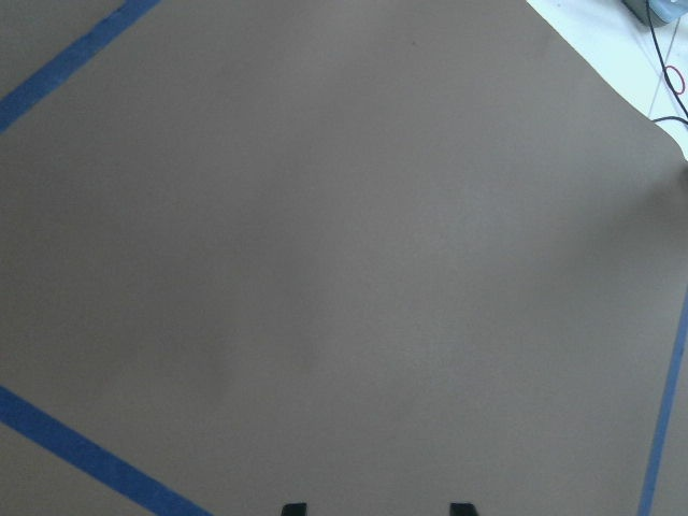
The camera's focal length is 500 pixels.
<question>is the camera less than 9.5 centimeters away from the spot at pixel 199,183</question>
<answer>no</answer>
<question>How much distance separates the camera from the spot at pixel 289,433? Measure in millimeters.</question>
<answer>The camera is 223 millimeters from the spot at pixel 289,433.</answer>
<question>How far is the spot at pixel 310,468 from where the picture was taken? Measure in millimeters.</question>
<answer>Approximately 223 millimeters.</answer>
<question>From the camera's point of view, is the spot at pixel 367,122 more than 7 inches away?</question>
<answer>yes</answer>
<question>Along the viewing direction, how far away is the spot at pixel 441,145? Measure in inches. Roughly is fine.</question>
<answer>Its depth is about 12 inches.</answer>
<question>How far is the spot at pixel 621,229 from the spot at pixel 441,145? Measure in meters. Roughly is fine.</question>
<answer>Approximately 0.16 meters.</answer>
